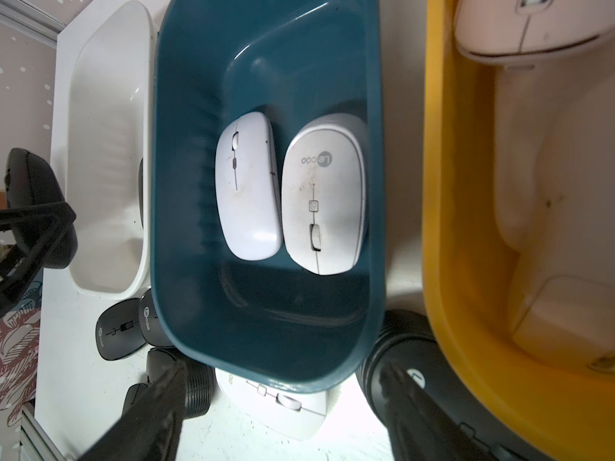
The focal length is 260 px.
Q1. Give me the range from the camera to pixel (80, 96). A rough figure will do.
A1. 27 cm.

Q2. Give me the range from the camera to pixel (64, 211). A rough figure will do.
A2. 19 cm.

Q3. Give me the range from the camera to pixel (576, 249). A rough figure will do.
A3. 9 cm.

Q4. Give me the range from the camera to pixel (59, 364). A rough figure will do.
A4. 41 cm.

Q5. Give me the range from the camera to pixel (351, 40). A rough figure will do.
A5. 18 cm.

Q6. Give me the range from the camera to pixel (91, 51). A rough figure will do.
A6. 26 cm.

